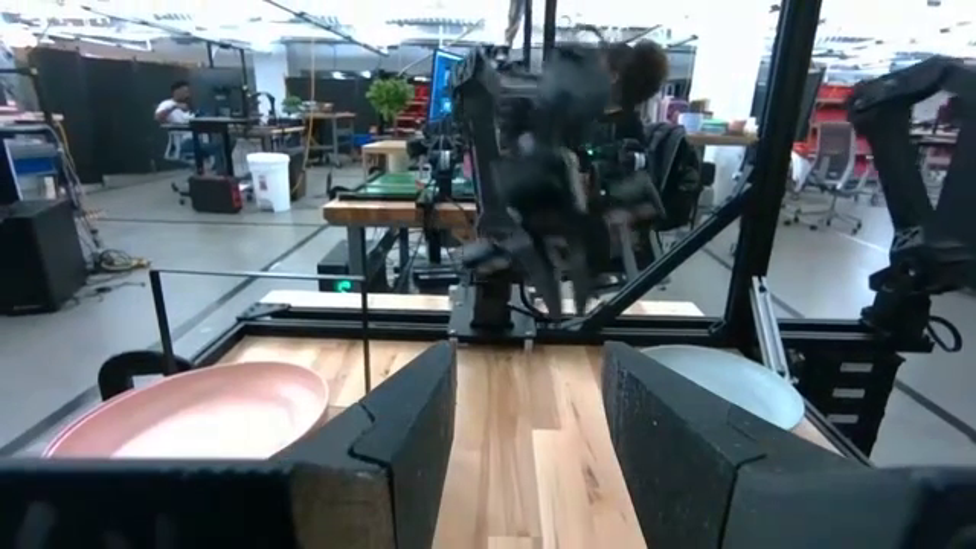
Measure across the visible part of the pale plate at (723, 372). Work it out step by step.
Real size ≈ 16.9 cm
Opposite edges: (671, 345), (804, 414)
Apparent size = √((804 − 671)² + (414 − 345)²) = 150 px
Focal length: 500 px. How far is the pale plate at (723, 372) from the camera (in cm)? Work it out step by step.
Depth = focal length × real size / apparent size = 500 × 16.9 / 150 = 56.3 cm
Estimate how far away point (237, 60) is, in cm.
482.9
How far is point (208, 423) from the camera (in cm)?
45.9
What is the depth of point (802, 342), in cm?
70.0
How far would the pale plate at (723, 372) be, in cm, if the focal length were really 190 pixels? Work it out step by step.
Depth = focal length × real size / apparent size = 190 × 16.9 / 150 = 21.4 cm
